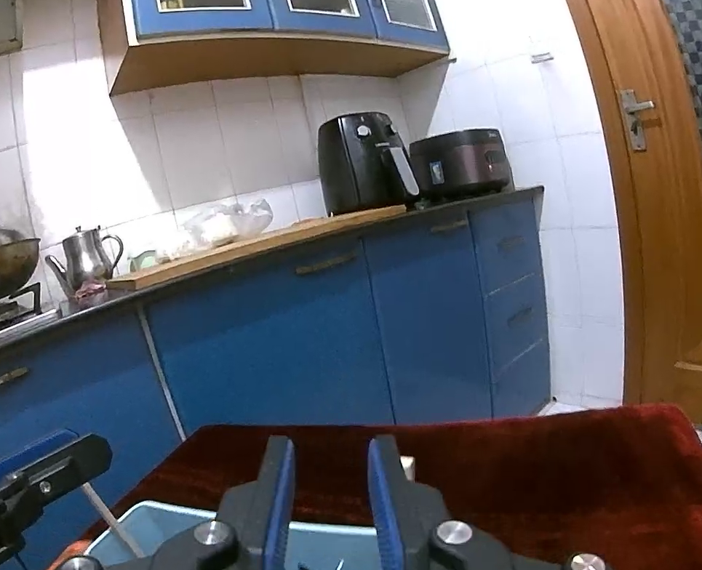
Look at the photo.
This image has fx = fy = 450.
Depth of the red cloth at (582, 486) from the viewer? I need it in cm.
29.3

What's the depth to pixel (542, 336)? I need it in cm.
144.2

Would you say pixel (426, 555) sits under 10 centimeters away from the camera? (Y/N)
Y

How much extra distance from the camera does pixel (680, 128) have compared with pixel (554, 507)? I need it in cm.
66.6

